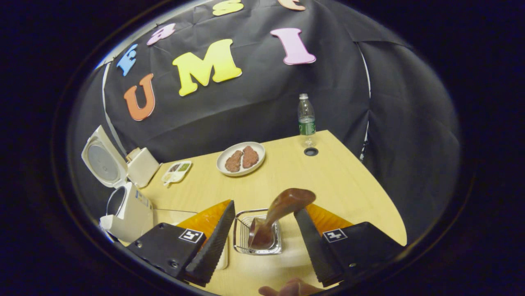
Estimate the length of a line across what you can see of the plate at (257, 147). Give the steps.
Actual size ~ 19.7 cm
Edges: (216, 167), (265, 151)
Size in pixels = sqrt((265 - 216)**2 + (167 - 151)**2) = 52 px
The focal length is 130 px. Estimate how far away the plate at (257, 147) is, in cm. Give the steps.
Depth = focal length * actual size / size in pixels = 130 * 19.7 / 52 = 49.2 cm
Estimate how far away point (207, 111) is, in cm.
59.0
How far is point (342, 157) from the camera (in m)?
0.377
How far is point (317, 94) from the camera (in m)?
0.571
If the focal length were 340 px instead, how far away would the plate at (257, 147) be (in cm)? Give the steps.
Depth = focal length * actual size / size in pixels = 340 * 19.7 / 52 = 128.8 cm
